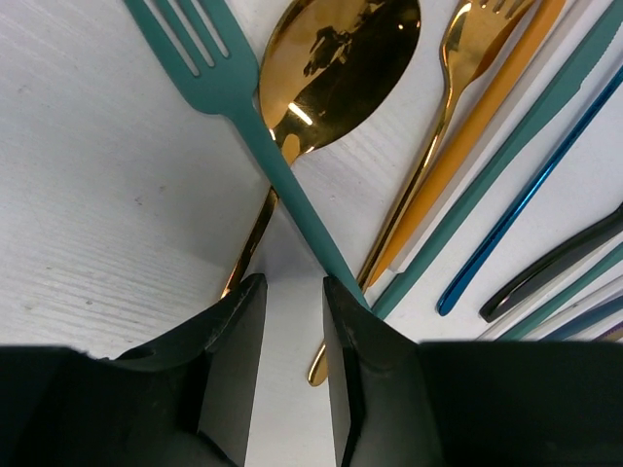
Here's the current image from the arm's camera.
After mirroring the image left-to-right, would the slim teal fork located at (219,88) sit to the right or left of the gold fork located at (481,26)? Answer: right
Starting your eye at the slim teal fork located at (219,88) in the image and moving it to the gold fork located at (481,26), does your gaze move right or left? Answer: right
